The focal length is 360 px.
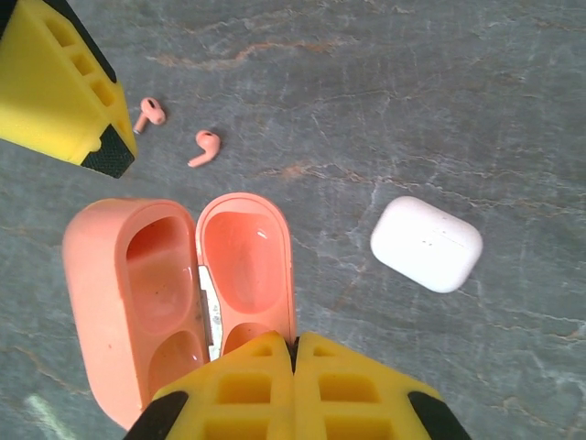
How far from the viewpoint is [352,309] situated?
232 mm

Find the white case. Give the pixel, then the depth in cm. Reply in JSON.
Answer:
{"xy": [427, 243], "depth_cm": 20.7}

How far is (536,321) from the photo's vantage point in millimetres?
201

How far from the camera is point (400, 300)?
0.22 metres

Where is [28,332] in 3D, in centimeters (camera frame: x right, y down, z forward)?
(-23.3, 10.0, 30.9)

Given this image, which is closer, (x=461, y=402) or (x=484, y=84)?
(x=461, y=402)

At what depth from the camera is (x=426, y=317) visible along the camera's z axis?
21.8 centimetres

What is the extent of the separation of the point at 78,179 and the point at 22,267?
3.78 inches

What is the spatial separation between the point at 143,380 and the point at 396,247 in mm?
167

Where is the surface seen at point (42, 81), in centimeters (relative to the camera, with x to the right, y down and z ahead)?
(-8.5, -4.5, 11.9)

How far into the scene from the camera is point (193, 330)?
86mm

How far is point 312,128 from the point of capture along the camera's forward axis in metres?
0.26

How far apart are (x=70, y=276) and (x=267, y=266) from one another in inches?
1.71

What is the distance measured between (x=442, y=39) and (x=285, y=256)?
0.23m

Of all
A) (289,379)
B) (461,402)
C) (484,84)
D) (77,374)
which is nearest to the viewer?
(289,379)

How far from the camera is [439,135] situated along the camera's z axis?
0.771 feet

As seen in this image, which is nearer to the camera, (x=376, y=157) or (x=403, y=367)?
(x=403, y=367)

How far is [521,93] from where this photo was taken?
8.84 inches
